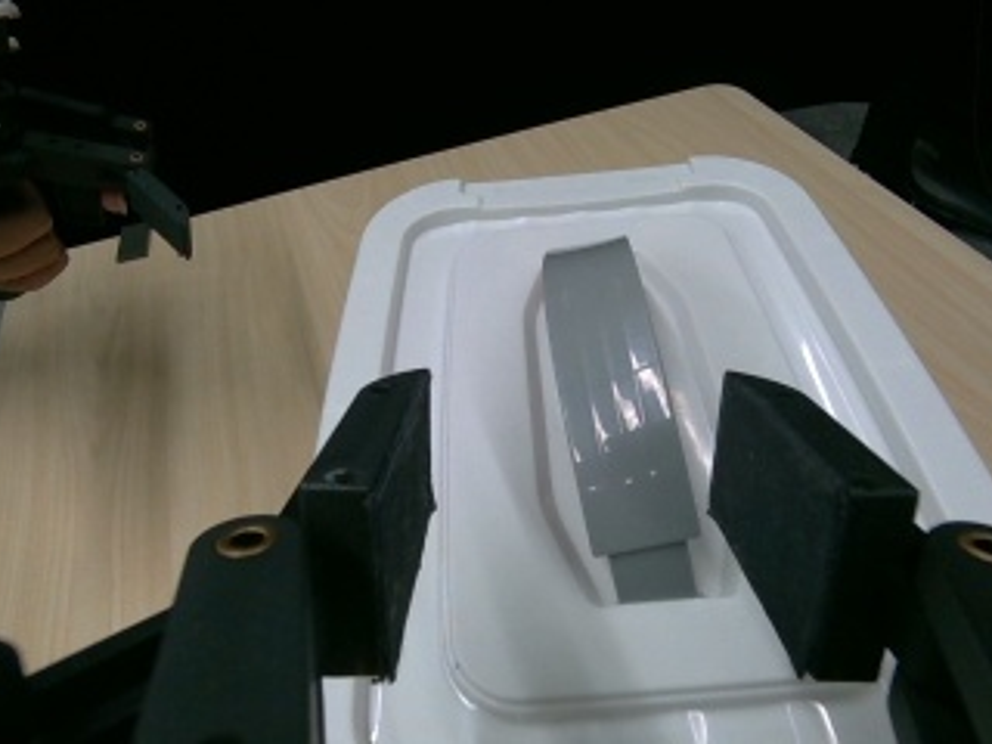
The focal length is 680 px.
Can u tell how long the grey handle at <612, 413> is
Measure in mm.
92 millimetres

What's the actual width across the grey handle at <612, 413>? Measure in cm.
2.5 centimetres

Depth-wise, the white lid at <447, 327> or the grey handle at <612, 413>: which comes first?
The grey handle

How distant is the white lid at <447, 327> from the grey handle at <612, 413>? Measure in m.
0.079 metres

